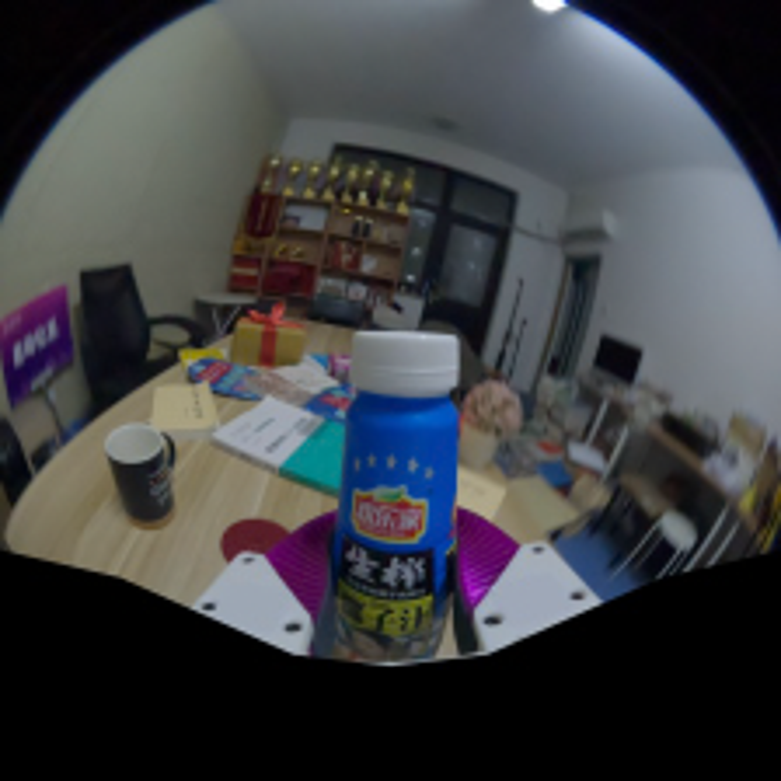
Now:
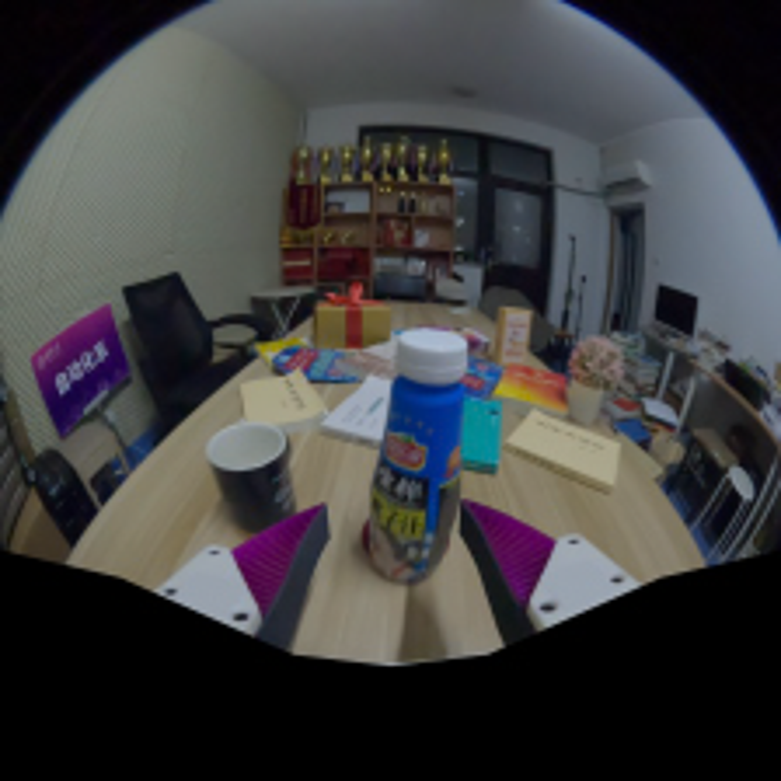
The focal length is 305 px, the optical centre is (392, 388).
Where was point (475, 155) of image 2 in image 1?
[440, 188]
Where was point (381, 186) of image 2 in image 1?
[340, 207]
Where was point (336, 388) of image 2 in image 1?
[237, 403]
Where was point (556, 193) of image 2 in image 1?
[512, 235]
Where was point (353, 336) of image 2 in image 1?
[267, 355]
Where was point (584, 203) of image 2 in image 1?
[539, 248]
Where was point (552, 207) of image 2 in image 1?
[506, 249]
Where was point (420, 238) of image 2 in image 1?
[367, 264]
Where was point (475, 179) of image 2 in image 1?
[434, 212]
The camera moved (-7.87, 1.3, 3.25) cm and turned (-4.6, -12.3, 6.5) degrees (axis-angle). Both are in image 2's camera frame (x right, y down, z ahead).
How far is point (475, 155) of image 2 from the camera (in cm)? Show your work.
In image 1: (440, 188)
Lens distortion: too large to triangulate
Depth by eye ≈ 265.2 cm
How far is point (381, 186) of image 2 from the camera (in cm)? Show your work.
In image 1: (340, 207)
Lens distortion: too large to triangulate
Depth by eye ≈ 272.7 cm
